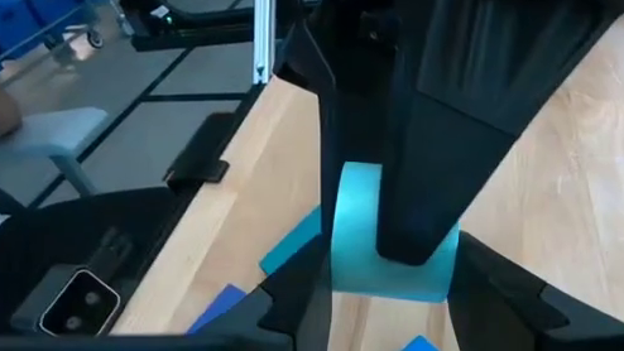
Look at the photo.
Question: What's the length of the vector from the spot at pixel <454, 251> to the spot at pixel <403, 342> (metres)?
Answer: About 0.168 m apart.

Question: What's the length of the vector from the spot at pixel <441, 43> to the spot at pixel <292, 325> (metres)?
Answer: About 0.059 m apart.

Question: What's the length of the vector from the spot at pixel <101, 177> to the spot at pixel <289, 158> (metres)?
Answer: About 1.874 m apart.

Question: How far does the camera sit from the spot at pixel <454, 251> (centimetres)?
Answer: Somewhere near 9.2 cm.

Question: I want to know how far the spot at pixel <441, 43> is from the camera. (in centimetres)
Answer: About 7.9 cm from the camera.

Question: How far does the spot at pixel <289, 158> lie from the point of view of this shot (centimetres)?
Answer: Depth: 39.0 cm.

